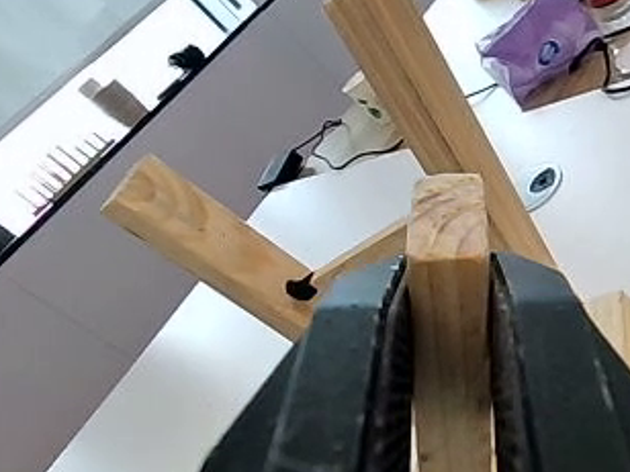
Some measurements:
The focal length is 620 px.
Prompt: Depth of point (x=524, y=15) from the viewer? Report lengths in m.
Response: about 0.647 m

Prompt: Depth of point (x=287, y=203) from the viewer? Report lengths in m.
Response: about 1.062 m

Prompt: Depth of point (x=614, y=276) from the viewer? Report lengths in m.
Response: about 0.370 m

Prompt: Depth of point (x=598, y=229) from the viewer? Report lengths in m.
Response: about 0.412 m

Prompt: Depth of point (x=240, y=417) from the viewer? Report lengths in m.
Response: about 0.068 m

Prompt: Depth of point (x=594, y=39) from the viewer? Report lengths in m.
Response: about 0.624 m

